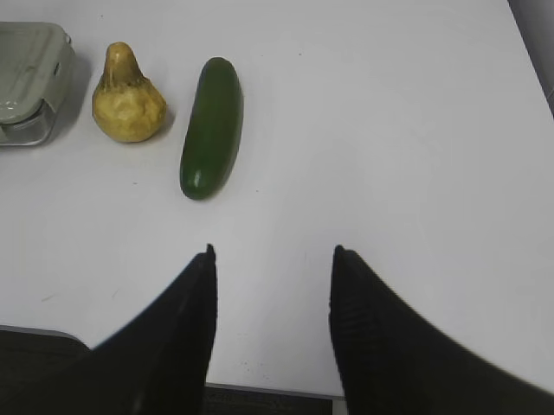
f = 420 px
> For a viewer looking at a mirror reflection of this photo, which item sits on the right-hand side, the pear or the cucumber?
The pear
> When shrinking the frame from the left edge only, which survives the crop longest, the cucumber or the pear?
The cucumber
